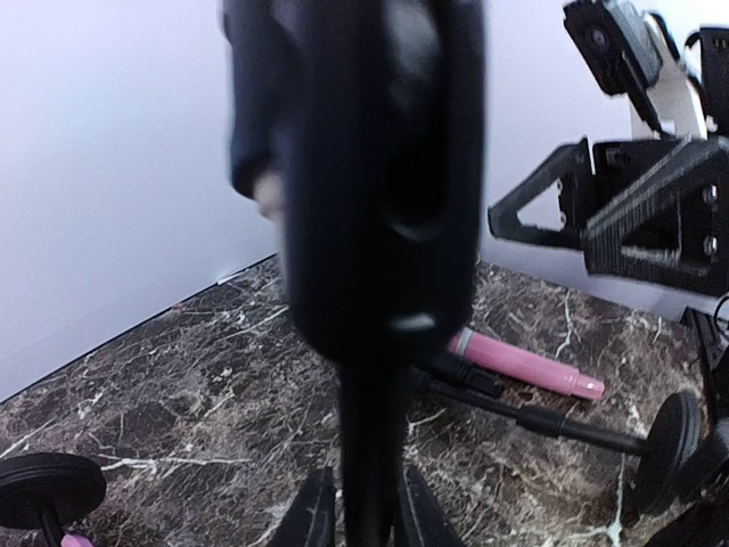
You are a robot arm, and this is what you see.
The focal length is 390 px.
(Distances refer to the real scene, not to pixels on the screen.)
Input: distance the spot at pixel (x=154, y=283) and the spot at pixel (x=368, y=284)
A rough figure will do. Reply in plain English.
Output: Measured point to point, the spot at pixel (x=154, y=283) and the spot at pixel (x=368, y=284) are 56 centimeters apart.
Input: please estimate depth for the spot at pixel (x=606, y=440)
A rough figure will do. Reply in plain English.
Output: The range from the camera to the spot at pixel (x=606, y=440) is 26 centimeters.
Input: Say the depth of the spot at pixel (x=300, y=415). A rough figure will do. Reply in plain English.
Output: The spot at pixel (x=300, y=415) has a depth from the camera of 36 centimeters.
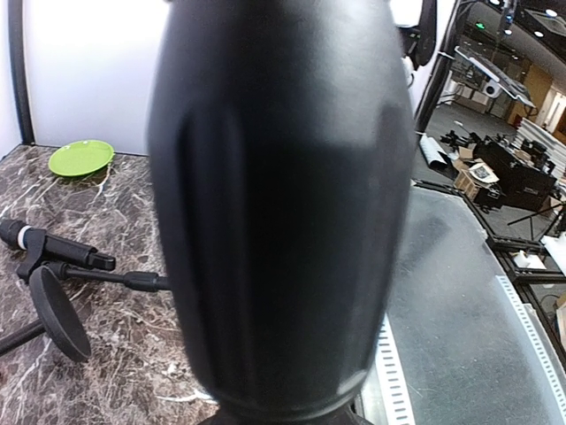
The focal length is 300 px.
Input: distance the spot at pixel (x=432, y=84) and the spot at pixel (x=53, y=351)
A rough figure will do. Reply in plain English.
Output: Measured point to point, the spot at pixel (x=432, y=84) and the spot at pixel (x=53, y=351) are 85 centimeters apart.
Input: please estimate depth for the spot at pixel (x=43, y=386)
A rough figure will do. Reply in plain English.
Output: The range from the camera to the spot at pixel (x=43, y=386) is 23 centimeters.
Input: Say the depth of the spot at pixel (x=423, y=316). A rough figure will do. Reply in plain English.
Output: The spot at pixel (x=423, y=316) has a depth from the camera of 43 centimeters.
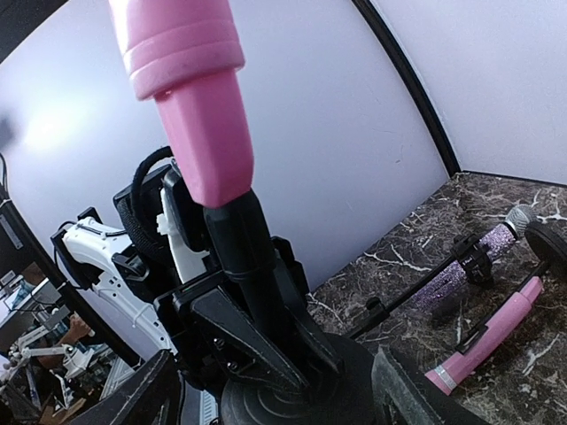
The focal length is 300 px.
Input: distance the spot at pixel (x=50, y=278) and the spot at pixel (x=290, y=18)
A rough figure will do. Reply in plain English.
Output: Measured point to point, the spot at pixel (x=50, y=278) and the spot at pixel (x=290, y=18) are 85 centimeters apart.
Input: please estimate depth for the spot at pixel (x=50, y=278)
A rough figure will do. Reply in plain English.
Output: The range from the camera to the spot at pixel (x=50, y=278) is 59 centimeters.
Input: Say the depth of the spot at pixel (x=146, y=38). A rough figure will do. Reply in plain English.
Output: The spot at pixel (x=146, y=38) has a depth from the camera of 6 centimeters.
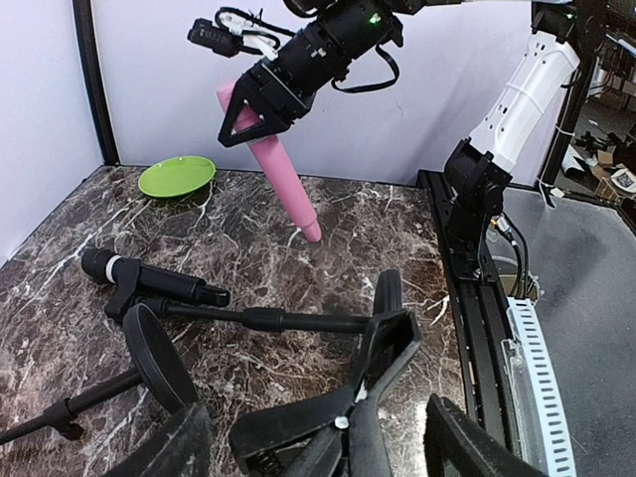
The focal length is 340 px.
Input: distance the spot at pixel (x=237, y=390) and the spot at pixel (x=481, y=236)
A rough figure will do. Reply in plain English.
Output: Measured point to point, the spot at pixel (x=237, y=390) and the spot at pixel (x=481, y=236) are 38 centimeters apart.
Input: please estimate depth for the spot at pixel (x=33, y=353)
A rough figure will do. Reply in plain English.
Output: The range from the camera to the spot at pixel (x=33, y=353) is 31 centimeters.
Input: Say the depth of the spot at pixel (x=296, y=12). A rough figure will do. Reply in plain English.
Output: The spot at pixel (x=296, y=12) has a depth from the camera of 25 centimeters.
